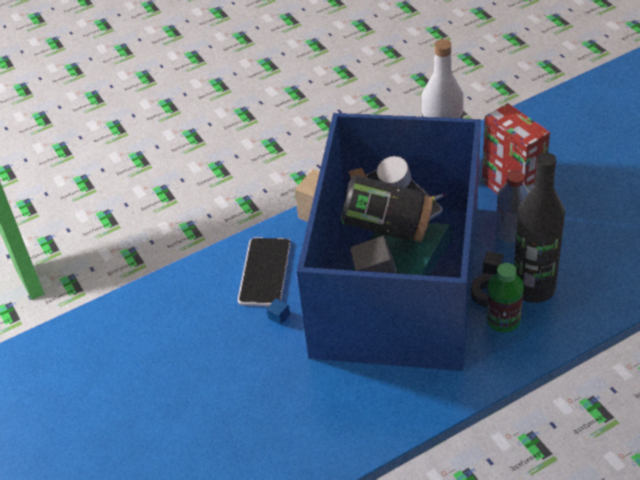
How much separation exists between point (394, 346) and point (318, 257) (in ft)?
0.640

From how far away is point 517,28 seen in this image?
12.696 ft

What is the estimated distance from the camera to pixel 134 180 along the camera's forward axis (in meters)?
3.471

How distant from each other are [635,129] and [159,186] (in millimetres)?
1693

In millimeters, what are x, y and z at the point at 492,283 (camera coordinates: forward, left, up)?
(1806, -284, -72)

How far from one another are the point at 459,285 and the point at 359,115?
1.399 feet

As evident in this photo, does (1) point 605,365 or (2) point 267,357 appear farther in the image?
(1) point 605,365

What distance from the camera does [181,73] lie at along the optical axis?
3837 mm

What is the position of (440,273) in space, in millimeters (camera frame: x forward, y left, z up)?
(1956, -215, -60)

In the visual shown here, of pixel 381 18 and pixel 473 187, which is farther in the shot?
pixel 381 18

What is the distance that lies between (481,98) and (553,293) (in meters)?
1.814

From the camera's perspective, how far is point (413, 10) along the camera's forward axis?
3.992m

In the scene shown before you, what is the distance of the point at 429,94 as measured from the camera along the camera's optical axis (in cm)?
198.8

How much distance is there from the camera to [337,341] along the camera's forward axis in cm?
180.3

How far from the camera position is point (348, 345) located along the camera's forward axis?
5.926ft

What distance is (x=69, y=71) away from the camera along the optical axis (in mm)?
3894

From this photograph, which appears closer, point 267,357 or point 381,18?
point 267,357
